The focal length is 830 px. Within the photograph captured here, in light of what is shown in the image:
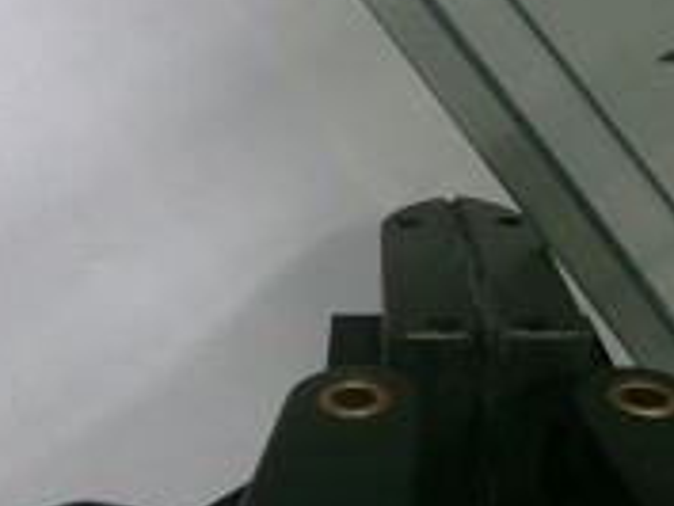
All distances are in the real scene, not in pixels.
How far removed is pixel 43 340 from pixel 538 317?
0.223ft

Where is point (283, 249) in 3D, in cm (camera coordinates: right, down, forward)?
(-0.7, 0.0, 11.7)

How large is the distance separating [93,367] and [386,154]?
5.1cm

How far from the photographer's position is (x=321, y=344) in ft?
0.37

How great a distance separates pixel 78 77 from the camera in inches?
5.02

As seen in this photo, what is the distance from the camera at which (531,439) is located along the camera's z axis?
0.08 m

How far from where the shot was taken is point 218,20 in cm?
13.0

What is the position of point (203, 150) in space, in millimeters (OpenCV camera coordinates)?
(-19, -15, 123)

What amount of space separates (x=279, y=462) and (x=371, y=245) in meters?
0.05

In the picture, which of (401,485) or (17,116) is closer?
(401,485)

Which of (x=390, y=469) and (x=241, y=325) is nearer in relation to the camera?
(x=390, y=469)

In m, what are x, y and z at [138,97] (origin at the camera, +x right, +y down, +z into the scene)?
(-0.029, -0.023, 0.126)

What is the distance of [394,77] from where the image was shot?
0.13 meters

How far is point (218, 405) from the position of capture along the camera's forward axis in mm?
110

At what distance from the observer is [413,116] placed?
124 millimetres

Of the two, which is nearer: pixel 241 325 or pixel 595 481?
pixel 595 481

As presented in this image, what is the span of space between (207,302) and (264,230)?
0.043ft

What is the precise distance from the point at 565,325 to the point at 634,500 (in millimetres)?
23

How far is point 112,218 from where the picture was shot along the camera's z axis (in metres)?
0.12

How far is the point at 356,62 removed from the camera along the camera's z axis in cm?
12.7

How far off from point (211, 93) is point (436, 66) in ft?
0.11
